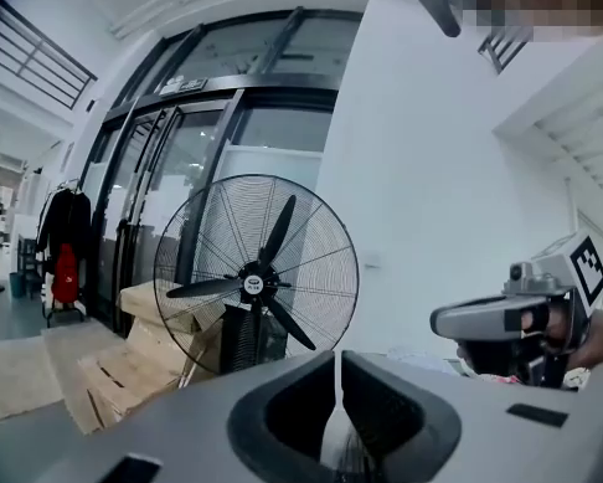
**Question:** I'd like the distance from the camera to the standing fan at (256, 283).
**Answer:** 601 mm

